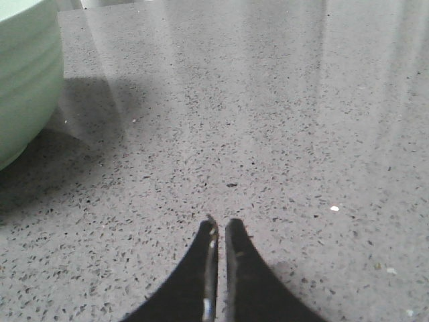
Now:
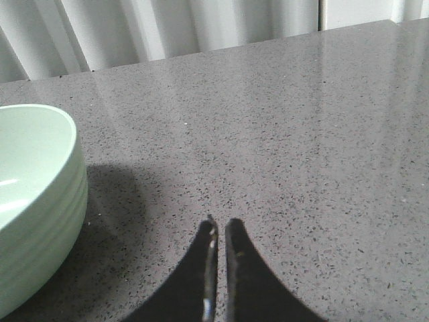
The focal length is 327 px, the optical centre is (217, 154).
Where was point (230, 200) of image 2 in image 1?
[220, 104]
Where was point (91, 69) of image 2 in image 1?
[84, 7]
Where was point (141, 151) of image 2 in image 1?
[128, 67]
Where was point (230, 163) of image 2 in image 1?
[224, 76]
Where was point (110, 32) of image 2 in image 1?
out of view
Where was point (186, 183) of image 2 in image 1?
[174, 91]
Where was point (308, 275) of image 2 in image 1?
[300, 161]
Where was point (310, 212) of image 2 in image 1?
[306, 112]
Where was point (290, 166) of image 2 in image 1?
[288, 77]
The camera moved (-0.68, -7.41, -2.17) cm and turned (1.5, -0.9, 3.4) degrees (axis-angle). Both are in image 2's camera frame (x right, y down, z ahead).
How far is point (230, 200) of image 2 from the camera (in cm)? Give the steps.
Match in image 1: (220, 104)
Lens distortion: small
Without the rotation = (220, 104) rotated by (-1.5, 0.9, -3.4) degrees = (222, 112)
Shift in y = 112 - 200 = -88 px
Pixels from centre = 112 - 154 = -42 px
Depth = (focal length · move down - pixels from centre · move ahead) / shift = (327 · (-7.41) - (-42) · (-2.17)) / (-88) = (-2423.07 - 91.14) / (-88) = -2514.21 / (-88) = 28.6 cm
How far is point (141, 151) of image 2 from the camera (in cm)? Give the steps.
Match in image 1: (128, 67)
Lens distortion: small
Without the rotation = (128, 67) rotated by (-1.5, 0.9, -3.4) degrees = (129, 82)
Shift in y = 82 - 151 = -69 px
Pixels from centre = 82 - 154 = -72 px
Depth = (focal length · move down - pixels from centre · move ahead) / shift = (327 · (-7.41) - (-72) · (-2.17)) / (-69) = (-2423.07 - 156.24) / (-69) = -2579.31 / (-69) = 37.4 cm
